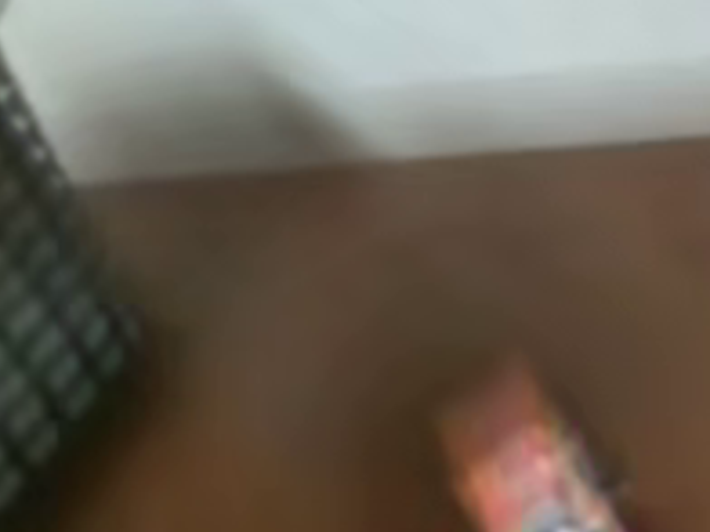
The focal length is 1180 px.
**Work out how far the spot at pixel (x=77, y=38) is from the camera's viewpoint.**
about 98.0 cm

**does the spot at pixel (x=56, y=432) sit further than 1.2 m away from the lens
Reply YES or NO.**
NO

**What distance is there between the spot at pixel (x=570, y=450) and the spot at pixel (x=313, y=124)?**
about 40.5 cm

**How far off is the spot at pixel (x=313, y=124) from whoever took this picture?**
about 90.4 cm

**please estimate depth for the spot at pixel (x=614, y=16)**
about 69.7 cm

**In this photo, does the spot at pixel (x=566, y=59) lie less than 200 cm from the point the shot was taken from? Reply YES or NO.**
YES

